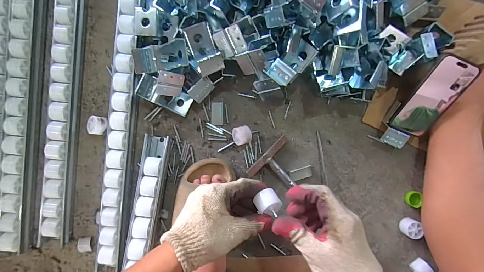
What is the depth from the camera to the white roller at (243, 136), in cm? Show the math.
Opposite edges: (232, 138), (251, 133)
True span across the view ≈ 3.9 cm
Span in pixels = √((251 - 232)² + (138 - 133)²) = 20 px
Focal length ≈ 250 px
Depth = focal length × true span / span in pixels = 250 × 3.9 / 20 = 48.8 cm
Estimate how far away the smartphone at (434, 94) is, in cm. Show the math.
Opposite edges: (464, 59), (397, 130)
True span across the view ≈ 17.3 cm
Span in pixels = √((464 - 397)² + (130 - 59)²) = 98 px
Depth = focal length × true span / span in pixels = 250 × 17.3 / 98 = 44.1 cm
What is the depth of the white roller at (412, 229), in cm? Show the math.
Opposite edges: (398, 228), (422, 228)
True span across the view ≈ 4.7 cm
Span in pixels = 422 - 398 = 24 px
Depth = focal length × true span / span in pixels = 250 × 4.7 / 24 = 49.0 cm
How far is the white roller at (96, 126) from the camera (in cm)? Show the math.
Opposite edges: (86, 125), (107, 125)
True span across the view ≈ 4.2 cm
Span in pixels = 107 - 86 = 21 px
Depth = focal length × true span / span in pixels = 250 × 4.2 / 21 = 50.0 cm
